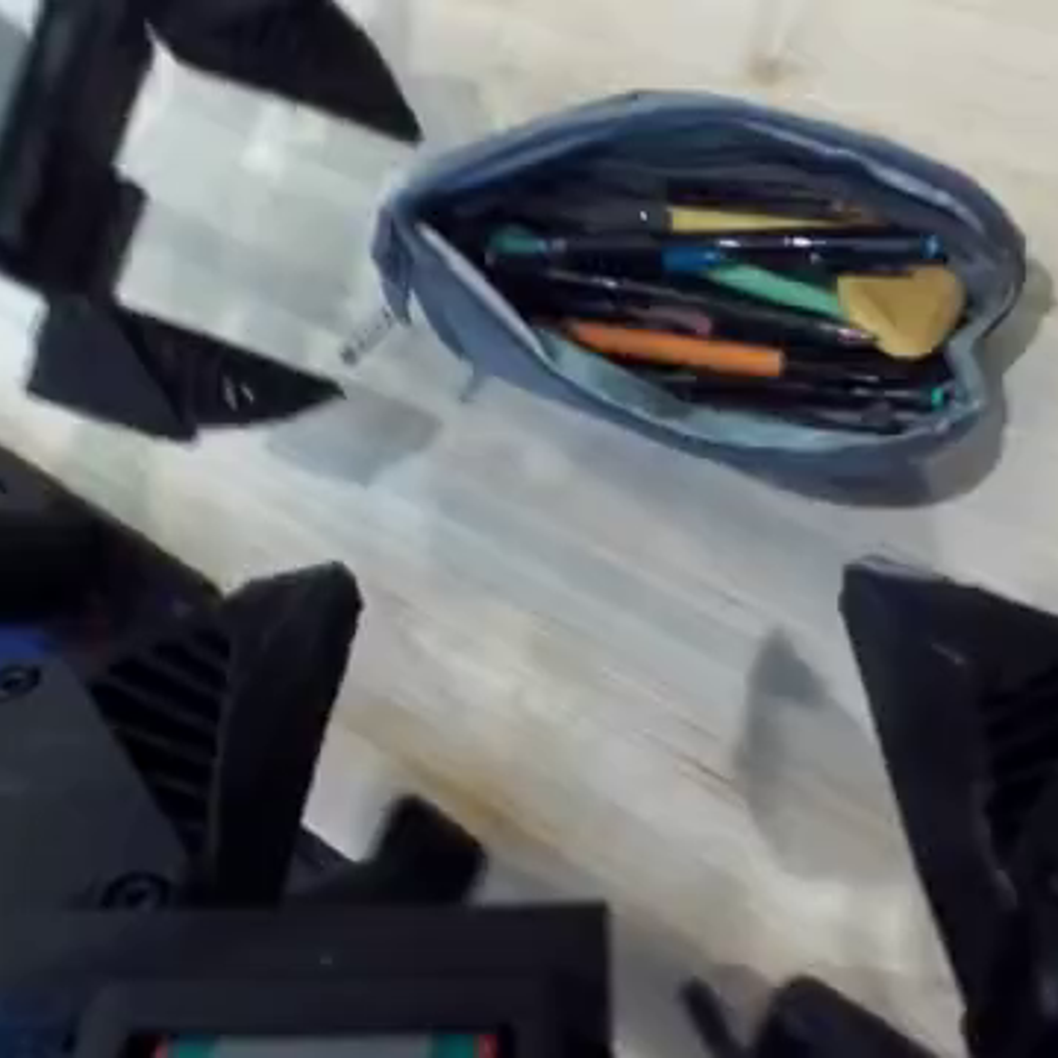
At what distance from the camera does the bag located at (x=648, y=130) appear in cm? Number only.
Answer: 33.4
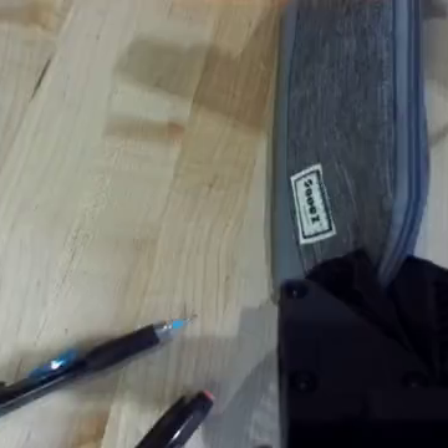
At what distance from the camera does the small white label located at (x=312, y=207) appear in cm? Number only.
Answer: 22.5
